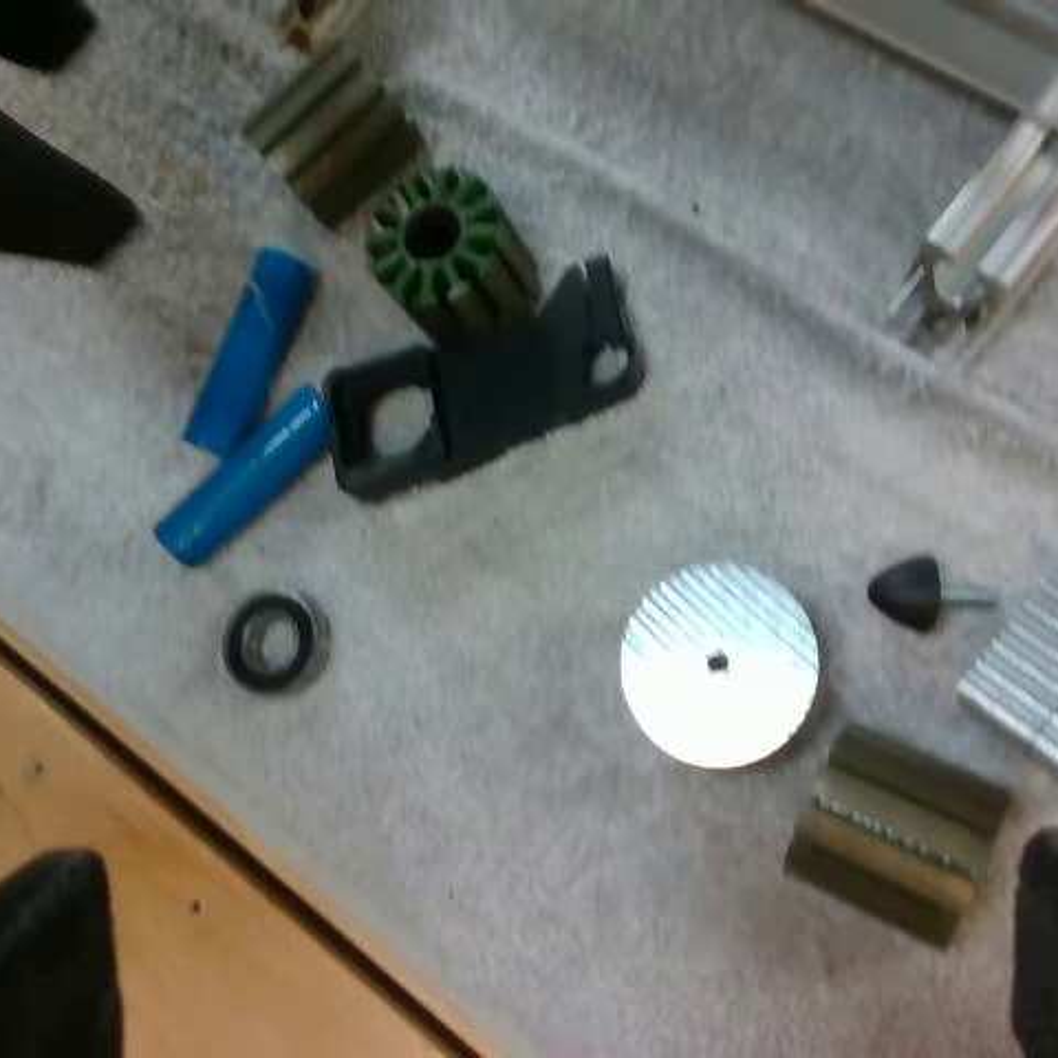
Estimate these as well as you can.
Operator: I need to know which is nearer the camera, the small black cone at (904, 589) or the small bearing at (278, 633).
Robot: small black cone
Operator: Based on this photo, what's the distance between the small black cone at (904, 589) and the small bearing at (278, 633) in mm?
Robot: 179
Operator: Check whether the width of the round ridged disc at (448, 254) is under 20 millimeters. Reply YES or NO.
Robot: NO
